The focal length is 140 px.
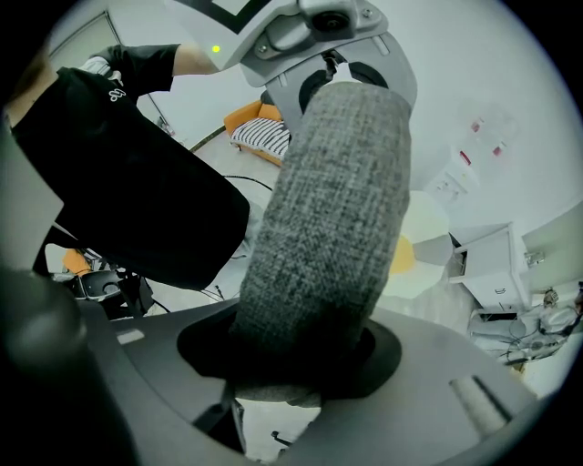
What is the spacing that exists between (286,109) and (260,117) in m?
1.822

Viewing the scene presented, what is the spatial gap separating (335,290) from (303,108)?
0.134 metres

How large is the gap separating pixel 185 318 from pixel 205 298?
1368 millimetres

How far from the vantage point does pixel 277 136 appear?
1.194 meters

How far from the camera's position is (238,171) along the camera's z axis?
1542mm

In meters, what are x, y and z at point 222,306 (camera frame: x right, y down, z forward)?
(-0.054, 0.060, 0.095)

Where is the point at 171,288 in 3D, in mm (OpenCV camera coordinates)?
(-1277, 629, 1144)

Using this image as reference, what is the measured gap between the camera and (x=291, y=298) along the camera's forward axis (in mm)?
65

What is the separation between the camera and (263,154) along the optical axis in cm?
129.1

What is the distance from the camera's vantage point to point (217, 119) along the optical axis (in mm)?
1699

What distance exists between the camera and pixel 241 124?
1.333m

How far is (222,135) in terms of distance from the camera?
6.121 feet

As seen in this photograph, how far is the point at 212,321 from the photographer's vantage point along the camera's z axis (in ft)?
0.238

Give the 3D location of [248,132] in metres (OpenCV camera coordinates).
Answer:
(-0.453, -1.069, 1.269)

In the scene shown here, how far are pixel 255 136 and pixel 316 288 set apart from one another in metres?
1.579

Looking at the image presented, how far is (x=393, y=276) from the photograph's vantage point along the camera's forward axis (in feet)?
3.203

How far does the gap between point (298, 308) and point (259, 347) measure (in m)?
0.039
